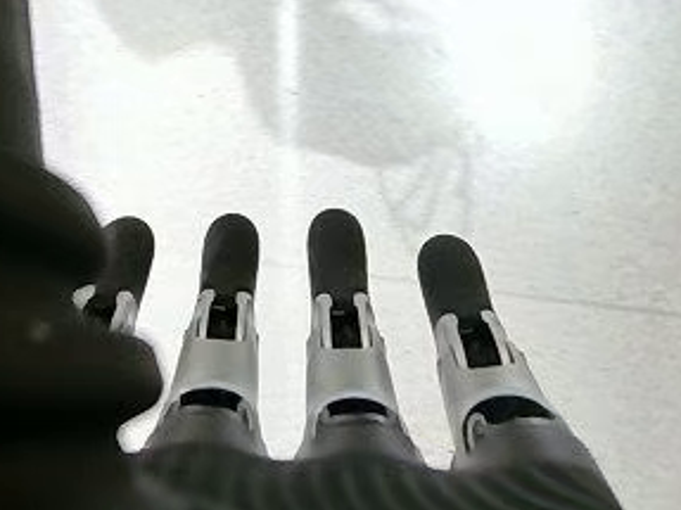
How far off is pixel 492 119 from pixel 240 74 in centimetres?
20.7

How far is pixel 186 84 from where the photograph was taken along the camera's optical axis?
0.62 metres

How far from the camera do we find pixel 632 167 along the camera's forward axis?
60.0 cm

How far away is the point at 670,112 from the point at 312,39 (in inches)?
10.66

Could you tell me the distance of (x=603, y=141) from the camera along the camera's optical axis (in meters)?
0.59

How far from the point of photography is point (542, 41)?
0.57 metres

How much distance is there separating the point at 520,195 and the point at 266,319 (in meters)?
0.24

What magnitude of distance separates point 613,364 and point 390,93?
0.906 ft

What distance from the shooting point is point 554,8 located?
56.0 cm

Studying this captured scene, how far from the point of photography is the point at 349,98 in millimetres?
606

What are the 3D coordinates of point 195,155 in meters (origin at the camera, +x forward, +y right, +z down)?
(0.642, -0.127, -0.084)

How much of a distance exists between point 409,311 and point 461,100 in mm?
188

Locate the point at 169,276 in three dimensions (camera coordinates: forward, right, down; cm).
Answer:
(69.1, -15.7, 2.0)

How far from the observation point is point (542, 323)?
0.66 metres

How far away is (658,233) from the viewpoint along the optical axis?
617mm

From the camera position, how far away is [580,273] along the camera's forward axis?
638mm

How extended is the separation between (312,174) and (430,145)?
0.10 m

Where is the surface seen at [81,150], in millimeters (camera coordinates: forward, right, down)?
(654, -235, -91)
